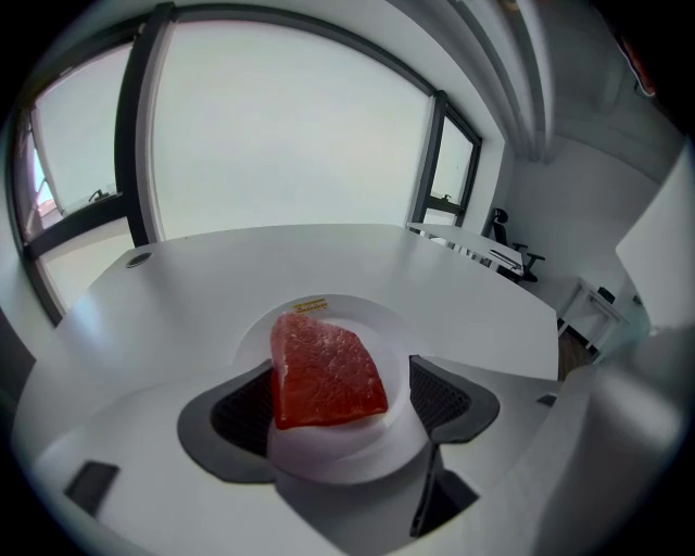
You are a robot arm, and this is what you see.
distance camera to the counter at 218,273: 0.221 m
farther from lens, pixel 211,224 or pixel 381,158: pixel 381,158
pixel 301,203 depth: 0.770 m
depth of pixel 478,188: 1.401 m
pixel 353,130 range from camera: 0.688 m
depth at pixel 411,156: 0.963 m
